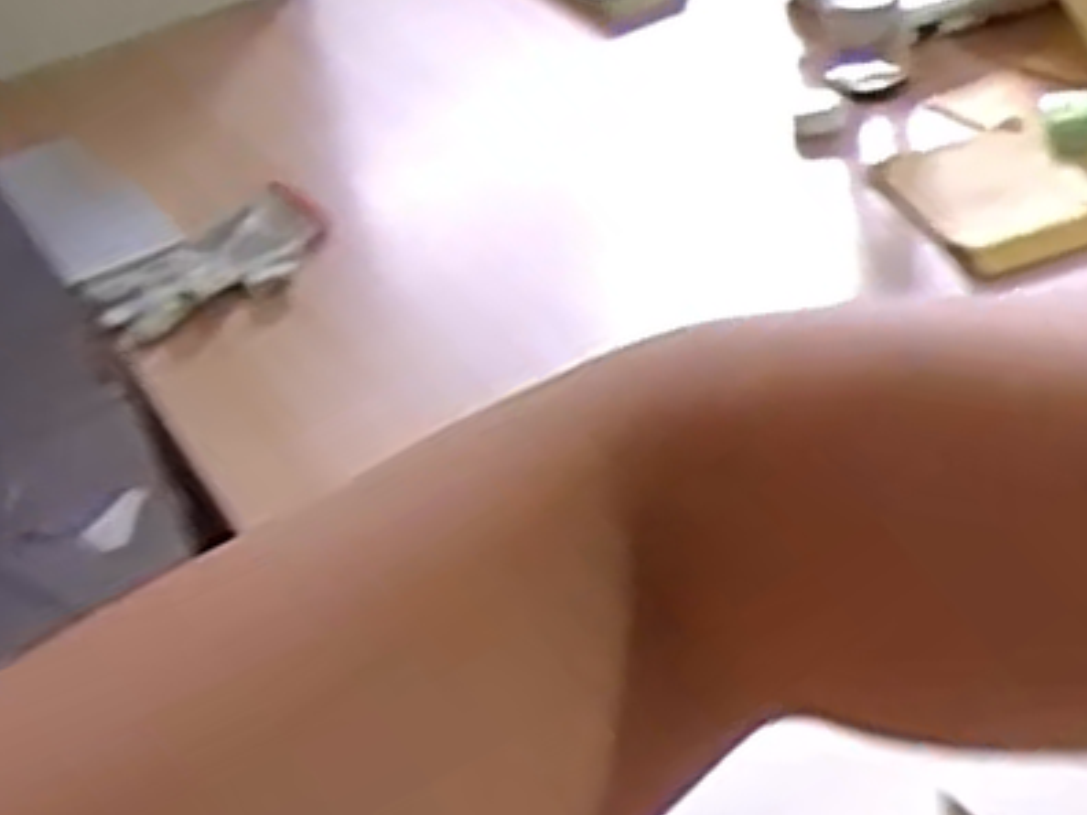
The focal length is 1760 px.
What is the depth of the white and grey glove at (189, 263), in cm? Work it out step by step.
Edge pixels: (99, 326), (322, 210)
Real size ≈ 19.0 cm
Apparent size = √((322 - 99)² + (326 - 210)²) = 251 px
Depth = focal length · real size / apparent size = 1760 · 19.0 / 251 = 133.2 cm
